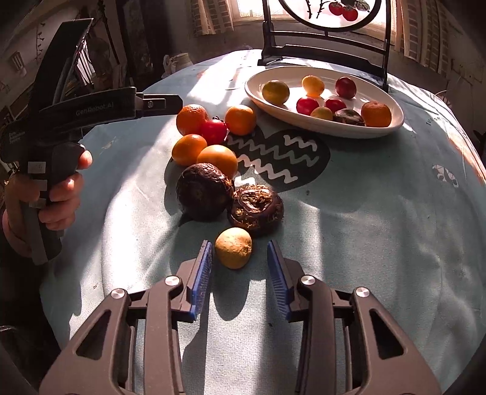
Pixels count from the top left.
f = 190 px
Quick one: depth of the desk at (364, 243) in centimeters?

Around 12.1 cm.

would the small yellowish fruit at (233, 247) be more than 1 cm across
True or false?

True

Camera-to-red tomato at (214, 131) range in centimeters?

Somewhere near 20.8 cm.

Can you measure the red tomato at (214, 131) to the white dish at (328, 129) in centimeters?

Roughly 12.8 cm in a straight line.

